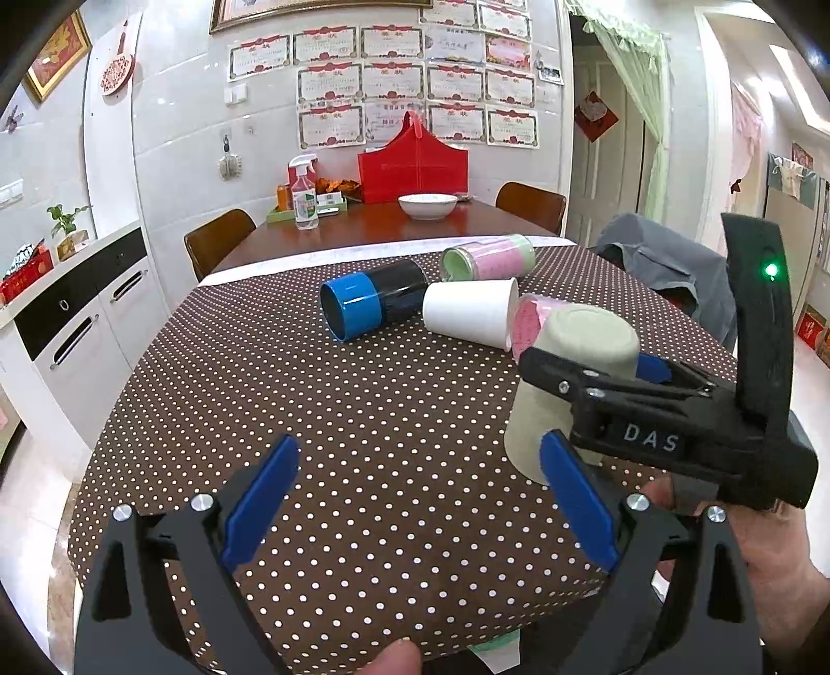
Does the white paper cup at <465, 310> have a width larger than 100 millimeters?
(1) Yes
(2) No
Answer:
2
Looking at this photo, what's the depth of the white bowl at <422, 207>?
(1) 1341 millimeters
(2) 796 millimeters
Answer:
2
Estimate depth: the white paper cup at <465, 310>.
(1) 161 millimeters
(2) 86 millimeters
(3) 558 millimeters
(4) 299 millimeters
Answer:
4
